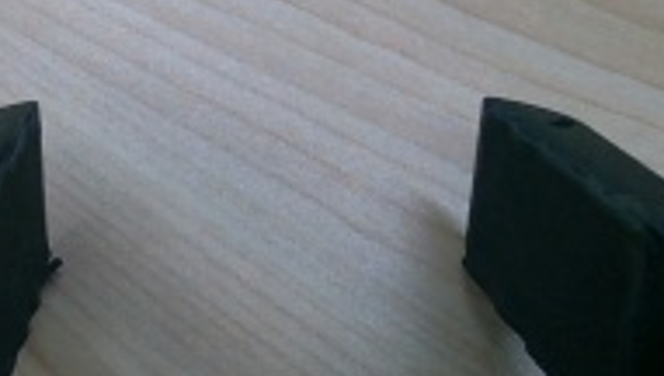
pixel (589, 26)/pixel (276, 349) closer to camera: Pixel (276, 349)
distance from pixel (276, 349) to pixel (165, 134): 0.036 m
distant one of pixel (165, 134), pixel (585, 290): Pixel (165, 134)
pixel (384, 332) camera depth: 0.109 m
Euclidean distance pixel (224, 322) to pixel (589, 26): 0.080 m
